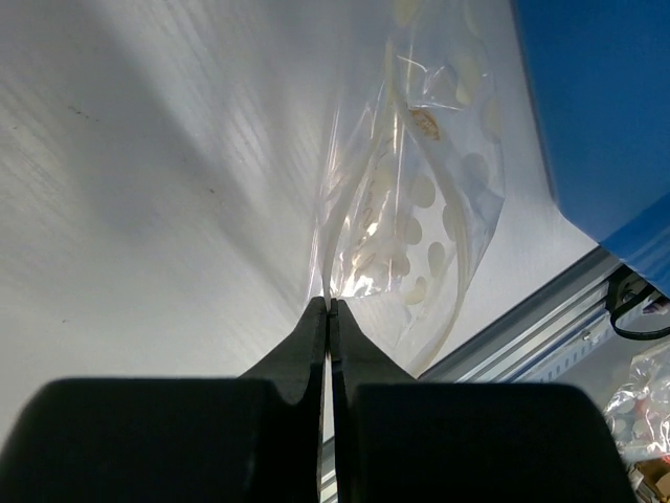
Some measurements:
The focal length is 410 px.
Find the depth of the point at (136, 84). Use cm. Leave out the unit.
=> 13.1
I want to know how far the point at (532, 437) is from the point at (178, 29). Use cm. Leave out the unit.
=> 14.5
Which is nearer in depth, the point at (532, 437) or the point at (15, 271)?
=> point at (532, 437)
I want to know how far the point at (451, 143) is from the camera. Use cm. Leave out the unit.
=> 20.2
